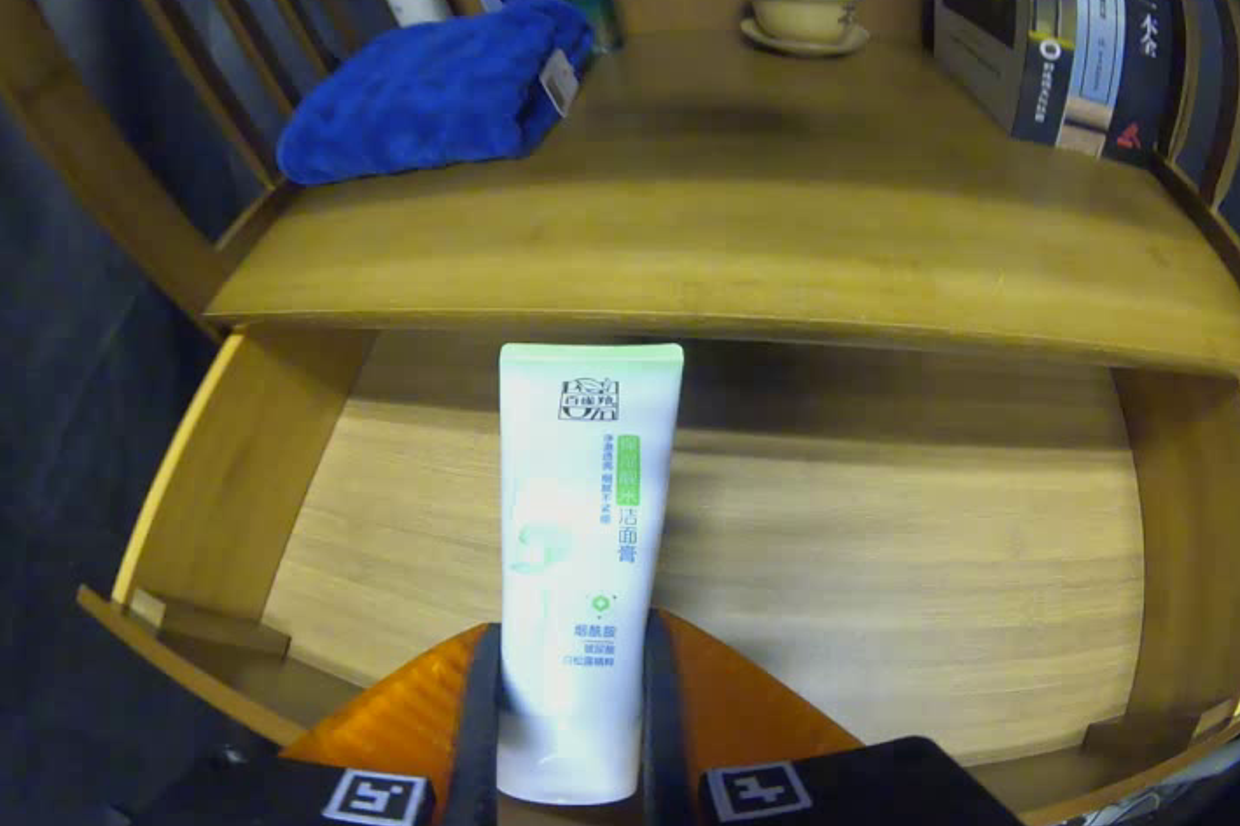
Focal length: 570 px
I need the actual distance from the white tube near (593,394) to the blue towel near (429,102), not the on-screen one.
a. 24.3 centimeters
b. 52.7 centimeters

a. 24.3 centimeters

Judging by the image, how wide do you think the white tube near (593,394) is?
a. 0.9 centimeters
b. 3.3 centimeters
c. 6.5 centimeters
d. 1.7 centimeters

b. 3.3 centimeters

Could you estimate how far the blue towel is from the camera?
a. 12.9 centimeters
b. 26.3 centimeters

b. 26.3 centimeters

